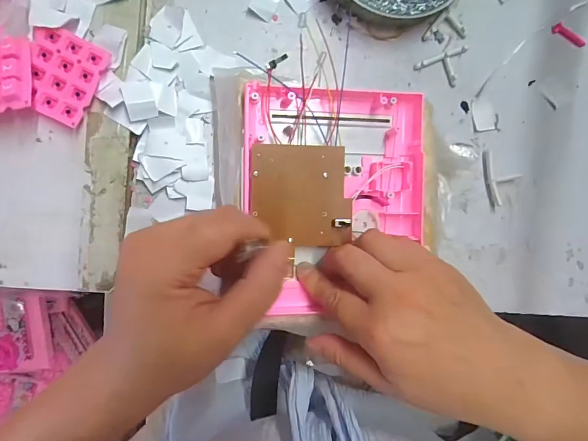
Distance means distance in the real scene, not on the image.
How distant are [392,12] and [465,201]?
0.17 meters

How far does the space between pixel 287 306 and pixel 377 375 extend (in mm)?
85

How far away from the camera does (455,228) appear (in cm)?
33.0

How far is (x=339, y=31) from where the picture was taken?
11.95 inches

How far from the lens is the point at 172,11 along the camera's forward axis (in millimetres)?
281

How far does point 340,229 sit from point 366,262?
0.05 meters

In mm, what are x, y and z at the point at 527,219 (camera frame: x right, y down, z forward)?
(213, 0, 337)

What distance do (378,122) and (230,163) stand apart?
0.384ft

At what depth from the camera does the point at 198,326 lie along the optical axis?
0.17m

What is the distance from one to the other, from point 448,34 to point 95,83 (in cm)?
28.9

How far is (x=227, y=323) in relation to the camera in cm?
17.4

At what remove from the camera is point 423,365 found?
0.20 metres

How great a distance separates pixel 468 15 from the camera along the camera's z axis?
12.62 inches

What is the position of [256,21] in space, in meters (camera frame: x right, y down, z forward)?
(-0.030, -0.160, 0.293)

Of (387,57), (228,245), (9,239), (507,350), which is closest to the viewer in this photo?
(228,245)

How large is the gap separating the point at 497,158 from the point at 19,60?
0.38 m

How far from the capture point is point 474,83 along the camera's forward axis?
32.5cm

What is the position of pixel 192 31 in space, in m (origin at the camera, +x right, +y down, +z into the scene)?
(-0.079, -0.147, 0.283)

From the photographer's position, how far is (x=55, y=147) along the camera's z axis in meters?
0.27

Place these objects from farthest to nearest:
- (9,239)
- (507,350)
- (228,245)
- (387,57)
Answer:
(387,57) > (9,239) > (507,350) > (228,245)

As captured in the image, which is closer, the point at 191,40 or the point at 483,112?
the point at 191,40

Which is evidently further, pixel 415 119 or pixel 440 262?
pixel 415 119

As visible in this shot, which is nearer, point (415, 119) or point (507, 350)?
point (507, 350)
